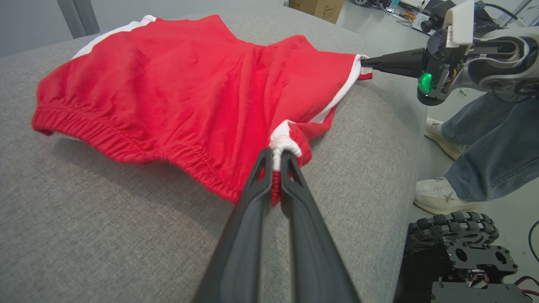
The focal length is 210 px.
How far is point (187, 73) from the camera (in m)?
0.18
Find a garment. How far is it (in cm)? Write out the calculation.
Pixel: (174, 94)
Endpoints: (73, 57), (318, 135)
Size in pixels = √((318 - 73)² + (135 - 57)²) = 257 px
Physical size ≈ 21.4 cm
Distance from the camera = focal length × physical size / size in pixels = 210 × 21.4 / 257 = 17.5 cm
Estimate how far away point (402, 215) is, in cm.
17.5
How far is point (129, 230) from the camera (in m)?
0.11
